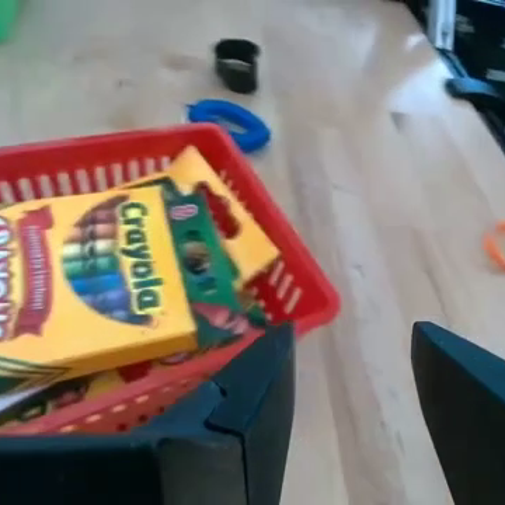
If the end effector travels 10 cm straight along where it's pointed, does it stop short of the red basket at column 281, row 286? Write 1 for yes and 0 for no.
0

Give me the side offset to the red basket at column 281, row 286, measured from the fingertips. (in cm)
left: 2.3 cm

